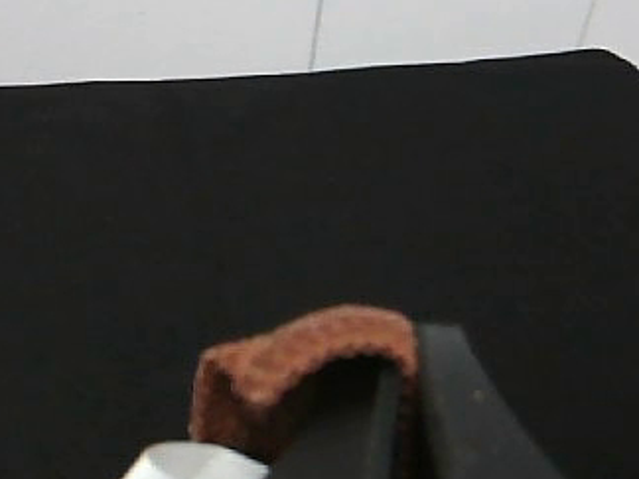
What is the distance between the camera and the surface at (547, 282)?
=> Roughly 92.0 centimetres.
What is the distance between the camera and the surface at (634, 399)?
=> Roughly 82.1 centimetres.
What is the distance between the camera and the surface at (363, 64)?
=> Roughly 121.6 centimetres.
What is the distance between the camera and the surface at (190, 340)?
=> Roughly 82.3 centimetres.
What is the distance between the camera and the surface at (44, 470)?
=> Roughly 72.2 centimetres.
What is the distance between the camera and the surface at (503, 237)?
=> Roughly 96.2 centimetres.
